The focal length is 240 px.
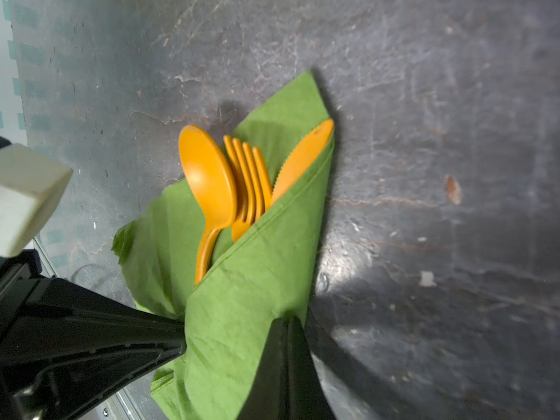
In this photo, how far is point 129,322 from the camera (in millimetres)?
137

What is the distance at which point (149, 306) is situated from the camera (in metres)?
0.18

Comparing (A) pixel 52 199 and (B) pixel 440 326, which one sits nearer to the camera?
(B) pixel 440 326

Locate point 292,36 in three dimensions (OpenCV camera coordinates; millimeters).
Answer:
(5, -58, 83)

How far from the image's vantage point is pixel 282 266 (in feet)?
0.29

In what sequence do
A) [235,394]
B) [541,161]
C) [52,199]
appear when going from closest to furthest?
[541,161]
[52,199]
[235,394]

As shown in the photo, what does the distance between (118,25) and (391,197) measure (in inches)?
8.14

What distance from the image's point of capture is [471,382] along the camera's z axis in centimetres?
6.5

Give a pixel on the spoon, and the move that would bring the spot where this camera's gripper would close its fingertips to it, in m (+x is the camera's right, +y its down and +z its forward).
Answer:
[208, 182], offset (-0.033, -0.059, 0.007)

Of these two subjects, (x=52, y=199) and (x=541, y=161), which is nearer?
(x=541, y=161)

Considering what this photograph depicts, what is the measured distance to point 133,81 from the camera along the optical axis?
160mm

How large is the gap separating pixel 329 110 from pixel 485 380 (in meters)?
0.09

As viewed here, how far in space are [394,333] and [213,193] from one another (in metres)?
0.08

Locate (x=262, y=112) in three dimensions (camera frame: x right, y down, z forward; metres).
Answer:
(-0.007, -0.036, 0.092)

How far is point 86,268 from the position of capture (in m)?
0.30

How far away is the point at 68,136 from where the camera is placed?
0.27 metres

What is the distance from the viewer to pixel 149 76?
0.15 m

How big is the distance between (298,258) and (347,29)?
71 mm
